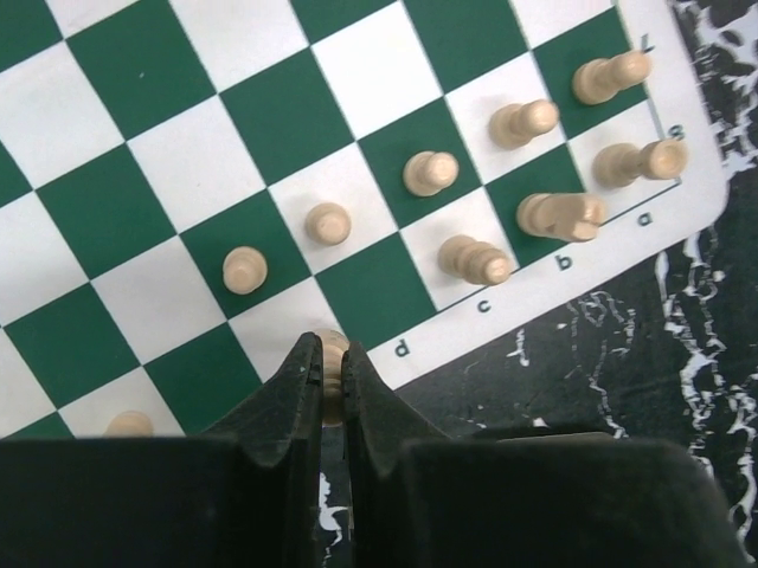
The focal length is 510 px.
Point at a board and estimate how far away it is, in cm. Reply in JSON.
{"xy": [96, 141], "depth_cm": 17.9}
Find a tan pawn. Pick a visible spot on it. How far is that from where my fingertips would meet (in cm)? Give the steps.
Where the fingertips would meet: pixel (332, 350), depth ~ 14.9 cm
Tan pawn: pixel (616, 73), depth ~ 17.2 cm
Forward = object depth - fingertip depth = 17.2 - 14.9 = 2.3 cm
Right of the fingertips ~ 9.6 cm
Down from the fingertips ~ -9.1 cm
Distance = sqrt(forward**2 + right**2 + down**2) = sqrt(2.3**2 + 9.6**2 + (-9.1)**2) = 13.4 cm
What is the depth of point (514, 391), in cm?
21.4
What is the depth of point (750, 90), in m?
0.202
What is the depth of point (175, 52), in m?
0.177
